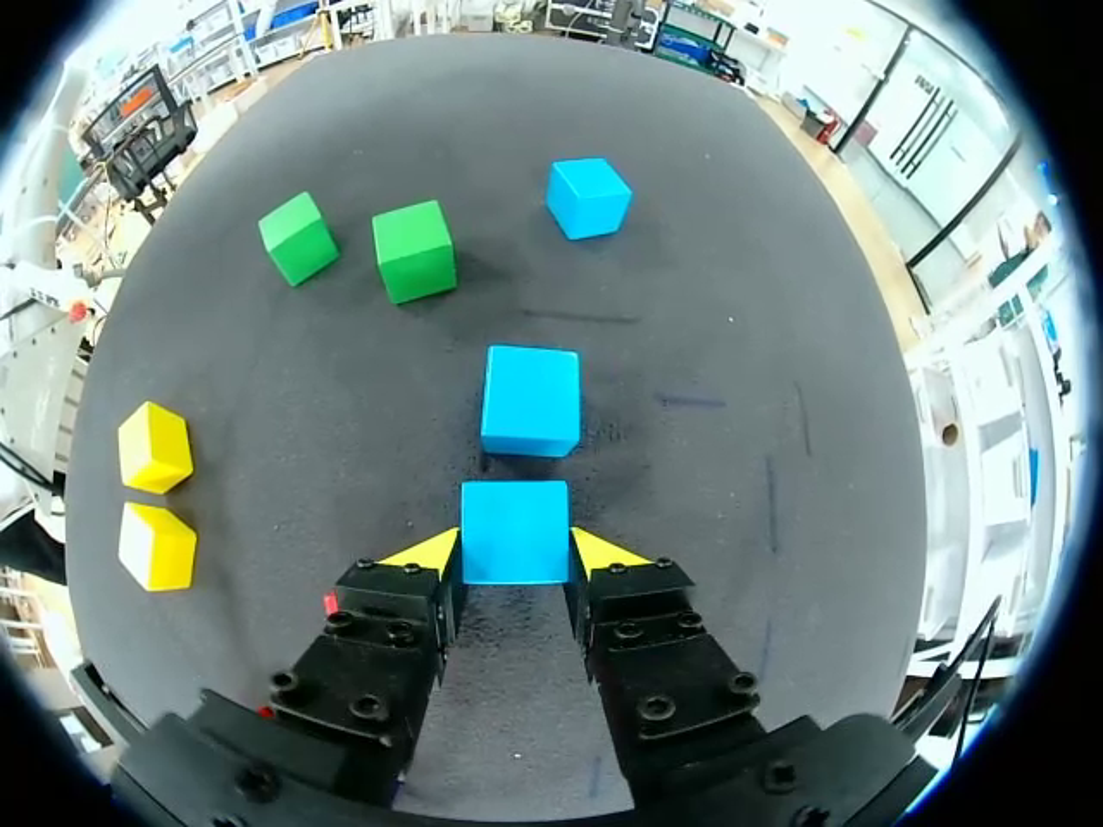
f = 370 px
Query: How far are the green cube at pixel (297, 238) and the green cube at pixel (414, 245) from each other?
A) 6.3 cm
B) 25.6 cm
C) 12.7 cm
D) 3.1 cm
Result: A)
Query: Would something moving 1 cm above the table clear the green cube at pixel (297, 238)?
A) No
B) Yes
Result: A)
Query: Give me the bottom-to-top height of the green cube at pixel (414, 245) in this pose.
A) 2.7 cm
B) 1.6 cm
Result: A)
